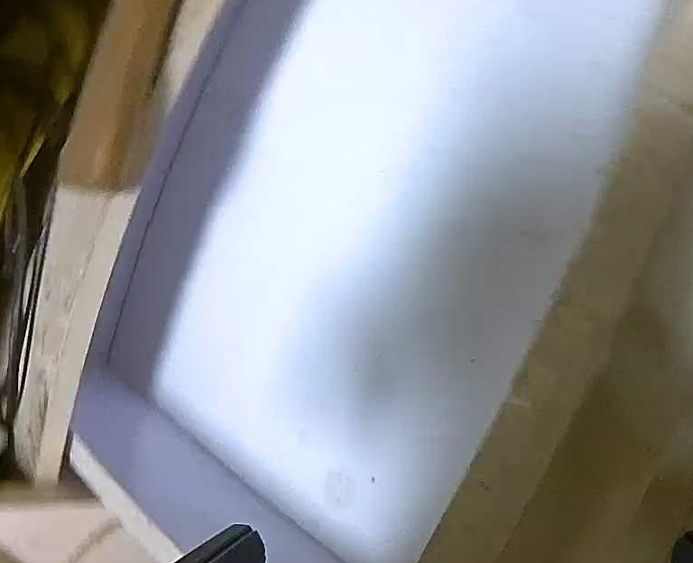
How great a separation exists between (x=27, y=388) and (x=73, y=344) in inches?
1.53

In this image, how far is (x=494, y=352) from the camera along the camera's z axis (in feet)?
0.749

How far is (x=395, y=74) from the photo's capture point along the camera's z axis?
11.04 inches

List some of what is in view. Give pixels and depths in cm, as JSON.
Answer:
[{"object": "pulled-out drawer", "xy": [605, 303], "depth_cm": 12.4}]

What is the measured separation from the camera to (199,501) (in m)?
0.260

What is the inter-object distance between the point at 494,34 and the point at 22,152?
0.199 m

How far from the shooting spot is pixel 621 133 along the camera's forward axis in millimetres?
213

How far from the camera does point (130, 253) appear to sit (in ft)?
1.212

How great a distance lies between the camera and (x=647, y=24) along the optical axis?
213mm

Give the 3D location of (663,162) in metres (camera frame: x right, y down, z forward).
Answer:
(0.061, -0.025, 0.122)

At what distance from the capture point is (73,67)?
0.900 ft

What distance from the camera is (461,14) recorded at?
26.5cm

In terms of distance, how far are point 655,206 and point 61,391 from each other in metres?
0.231

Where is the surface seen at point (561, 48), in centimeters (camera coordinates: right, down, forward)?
(7.7, -9.0, 23.3)

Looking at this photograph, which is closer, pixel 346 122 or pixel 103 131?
pixel 103 131

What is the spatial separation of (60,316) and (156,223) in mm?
118

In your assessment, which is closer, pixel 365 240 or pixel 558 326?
pixel 558 326

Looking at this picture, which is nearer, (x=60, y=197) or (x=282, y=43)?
(x=60, y=197)
